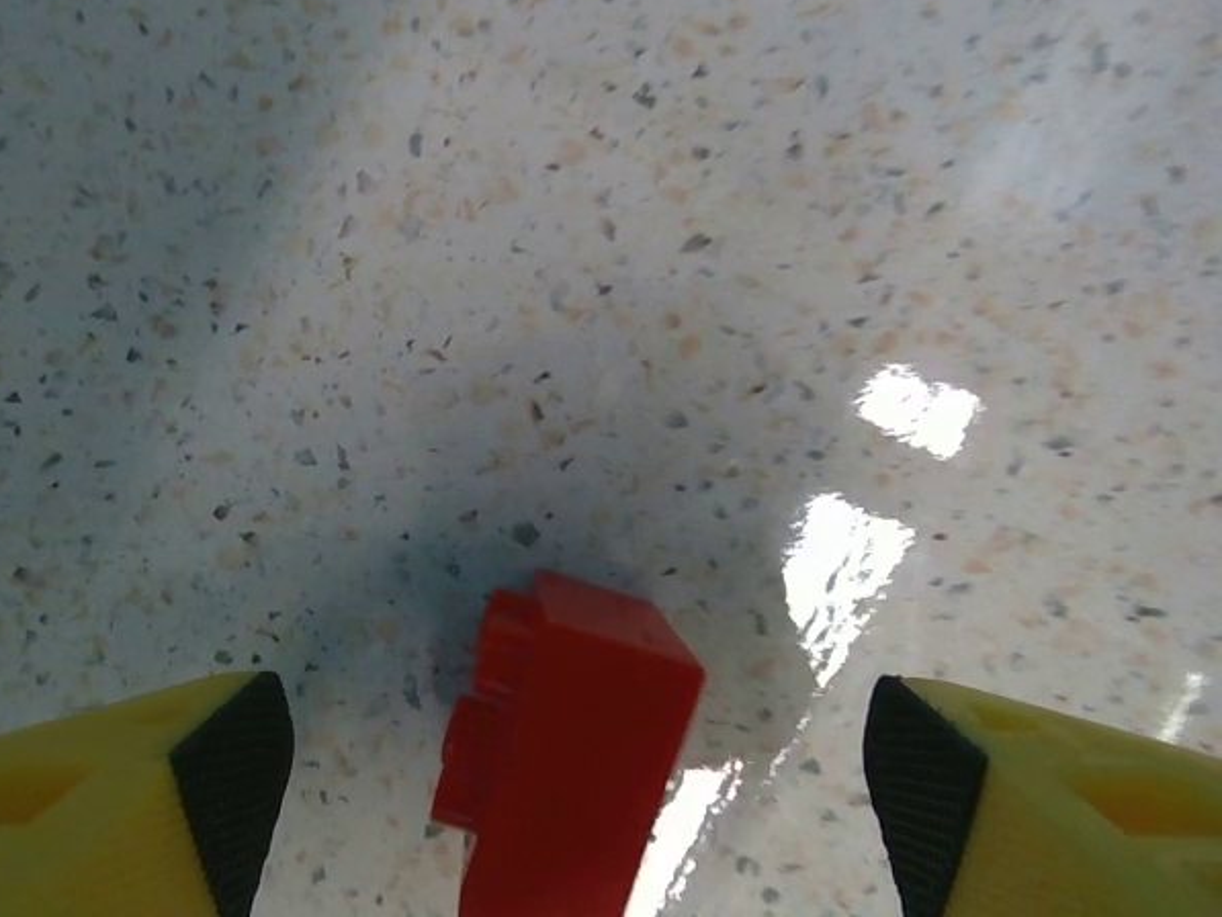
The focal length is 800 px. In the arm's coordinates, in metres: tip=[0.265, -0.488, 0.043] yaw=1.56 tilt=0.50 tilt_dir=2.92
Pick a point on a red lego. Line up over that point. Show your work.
Red lego: pixel (563, 741)
Where the gripper would land: (577, 717)
Gap right in the picture: about -0.002 m
Gap up in the picture: about 0.000 m
Picture right, in the arm's axes = (cos(yaw), sin(yaw)) = (cos(1.56), sin(1.56)) = (0.011, 1.000)
Picture up, in the arm's axes = (-sin(yaw), cos(yaw)) = (-1.000, 0.011)
Move = gap right * picture right + gap up * picture up = -0.002 * (0.011, 1.000) + 0.000 * (-1.000, 0.011) = (0.000, -0.002) m
Target = tip + move = (0.265, -0.488) + (0.000, -0.002) = (0.265, -0.490) m
Length of the move = sqrt(0.000^2 + (-0.002)^2) = 0.002 m
Lined up before the move (within 0.02 m)? 0.002 < 0.02, so yes
